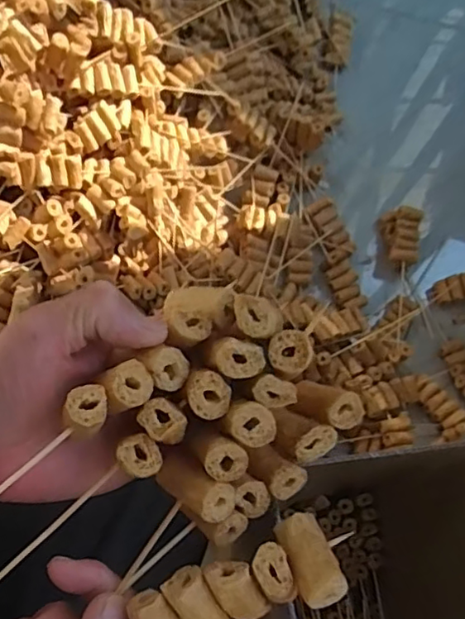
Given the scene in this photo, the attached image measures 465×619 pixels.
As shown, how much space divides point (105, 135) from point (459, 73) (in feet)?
2.24

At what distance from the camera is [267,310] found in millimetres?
262

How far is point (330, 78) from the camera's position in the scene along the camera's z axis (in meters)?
1.13

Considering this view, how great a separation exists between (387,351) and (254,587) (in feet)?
2.29

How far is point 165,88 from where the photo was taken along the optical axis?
34.81 inches

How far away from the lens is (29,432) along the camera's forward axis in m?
0.25

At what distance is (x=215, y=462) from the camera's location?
9.69 inches

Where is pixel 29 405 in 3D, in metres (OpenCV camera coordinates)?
(-0.089, 0.043, 0.247)

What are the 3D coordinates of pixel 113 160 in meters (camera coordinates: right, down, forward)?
(-0.152, -0.170, 0.773)

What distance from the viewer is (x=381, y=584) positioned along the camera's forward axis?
28.56 inches

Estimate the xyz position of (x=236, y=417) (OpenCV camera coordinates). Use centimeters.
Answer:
(0.1, 4.8, 25.0)

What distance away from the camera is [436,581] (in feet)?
2.30

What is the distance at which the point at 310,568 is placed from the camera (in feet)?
0.77

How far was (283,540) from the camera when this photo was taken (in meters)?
0.24

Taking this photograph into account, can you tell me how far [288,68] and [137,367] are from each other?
37.69 inches

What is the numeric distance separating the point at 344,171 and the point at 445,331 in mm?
305

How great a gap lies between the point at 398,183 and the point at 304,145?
0.17 metres
